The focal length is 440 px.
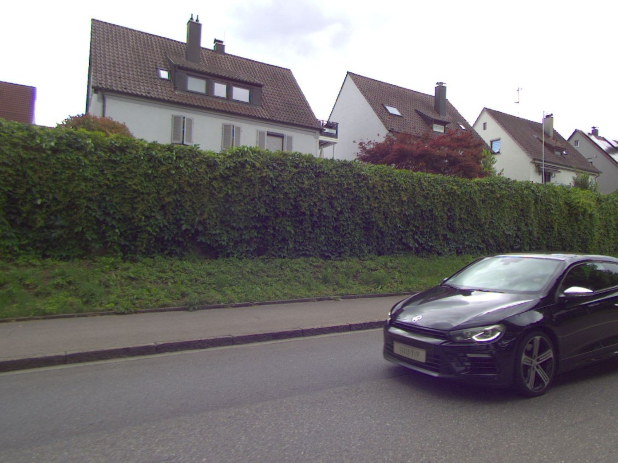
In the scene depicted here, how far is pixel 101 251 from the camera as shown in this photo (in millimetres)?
10287

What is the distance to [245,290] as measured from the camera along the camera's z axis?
9790 mm

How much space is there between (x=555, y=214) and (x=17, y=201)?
18673 millimetres

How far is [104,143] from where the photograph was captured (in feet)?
34.0

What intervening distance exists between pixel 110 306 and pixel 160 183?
3.60 meters

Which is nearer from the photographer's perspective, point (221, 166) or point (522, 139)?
point (221, 166)

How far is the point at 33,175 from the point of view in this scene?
9.53m

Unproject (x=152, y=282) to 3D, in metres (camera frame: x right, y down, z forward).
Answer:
(-3.32, 1.04, 9.37)

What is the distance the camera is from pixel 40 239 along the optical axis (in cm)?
970

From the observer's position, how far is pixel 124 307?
8.17 meters

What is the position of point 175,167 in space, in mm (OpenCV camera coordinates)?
(-3304, -1518, 10934)

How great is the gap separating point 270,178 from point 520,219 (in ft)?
35.7

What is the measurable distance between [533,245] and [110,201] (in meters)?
15.9

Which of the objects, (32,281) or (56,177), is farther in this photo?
(56,177)

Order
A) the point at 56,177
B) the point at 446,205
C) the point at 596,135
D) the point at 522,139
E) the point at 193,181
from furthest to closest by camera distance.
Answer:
the point at 596,135, the point at 522,139, the point at 446,205, the point at 193,181, the point at 56,177

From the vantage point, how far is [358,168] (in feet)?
44.6

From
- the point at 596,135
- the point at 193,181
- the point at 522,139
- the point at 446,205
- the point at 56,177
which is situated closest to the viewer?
the point at 56,177

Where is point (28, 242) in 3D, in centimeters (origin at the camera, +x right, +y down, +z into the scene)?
(-610, 23, 965)

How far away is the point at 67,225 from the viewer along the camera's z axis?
10.1 meters

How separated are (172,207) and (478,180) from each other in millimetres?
11277

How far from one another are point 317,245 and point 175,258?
4149 mm

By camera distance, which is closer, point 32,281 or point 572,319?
point 572,319

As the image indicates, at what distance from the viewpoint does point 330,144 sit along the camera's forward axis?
3361 cm
